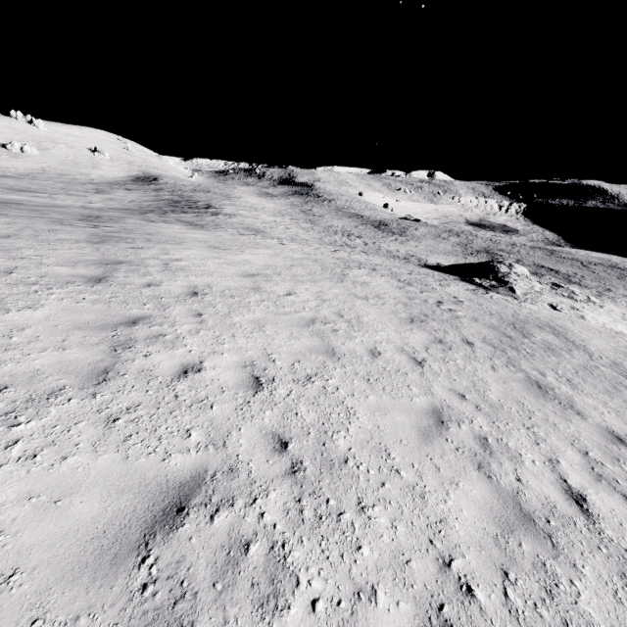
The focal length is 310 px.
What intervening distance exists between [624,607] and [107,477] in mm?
5198

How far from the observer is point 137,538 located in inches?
103

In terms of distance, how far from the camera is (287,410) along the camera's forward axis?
4656 millimetres

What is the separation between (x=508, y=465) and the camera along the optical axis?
4668mm

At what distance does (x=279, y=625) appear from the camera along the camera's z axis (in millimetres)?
2316

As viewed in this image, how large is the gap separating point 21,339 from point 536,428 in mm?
8818

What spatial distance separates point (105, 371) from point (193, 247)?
1018cm

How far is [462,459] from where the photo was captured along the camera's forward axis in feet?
14.9

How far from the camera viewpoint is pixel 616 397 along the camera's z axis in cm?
831

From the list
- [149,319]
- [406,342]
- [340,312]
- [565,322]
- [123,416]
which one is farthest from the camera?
[565,322]

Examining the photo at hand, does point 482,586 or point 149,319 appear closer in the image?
point 482,586

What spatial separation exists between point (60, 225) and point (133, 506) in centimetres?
1323

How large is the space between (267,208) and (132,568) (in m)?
75.8

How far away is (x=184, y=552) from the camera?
2.62 meters

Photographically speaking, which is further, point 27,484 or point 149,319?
point 149,319

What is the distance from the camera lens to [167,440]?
3635 mm

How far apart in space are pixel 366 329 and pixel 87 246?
9.10 m

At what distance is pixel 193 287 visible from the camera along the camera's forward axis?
28.5 feet

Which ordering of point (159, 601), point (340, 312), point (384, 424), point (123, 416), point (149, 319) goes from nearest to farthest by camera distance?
point (159, 601)
point (123, 416)
point (384, 424)
point (149, 319)
point (340, 312)

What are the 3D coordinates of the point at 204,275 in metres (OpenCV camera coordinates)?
(-3.47, -1.20, 9.96)

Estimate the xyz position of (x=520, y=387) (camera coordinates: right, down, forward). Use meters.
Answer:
(4.95, 1.77, 7.48)

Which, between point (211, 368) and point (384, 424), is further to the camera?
point (211, 368)

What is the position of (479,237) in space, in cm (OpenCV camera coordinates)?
(3463, -1583, 6538)
